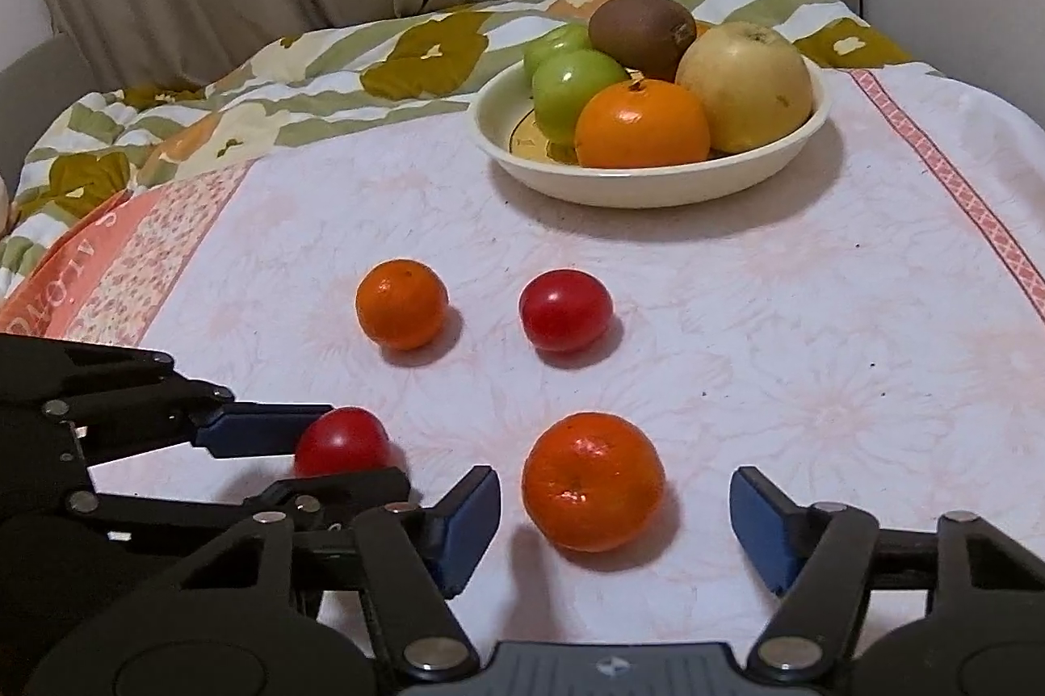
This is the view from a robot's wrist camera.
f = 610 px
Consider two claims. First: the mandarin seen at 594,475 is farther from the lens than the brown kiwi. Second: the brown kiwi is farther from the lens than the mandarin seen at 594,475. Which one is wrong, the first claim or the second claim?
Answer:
the first claim
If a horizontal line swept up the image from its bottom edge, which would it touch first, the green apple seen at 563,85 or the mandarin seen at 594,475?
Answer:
the mandarin
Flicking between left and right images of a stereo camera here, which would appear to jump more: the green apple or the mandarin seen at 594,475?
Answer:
the mandarin
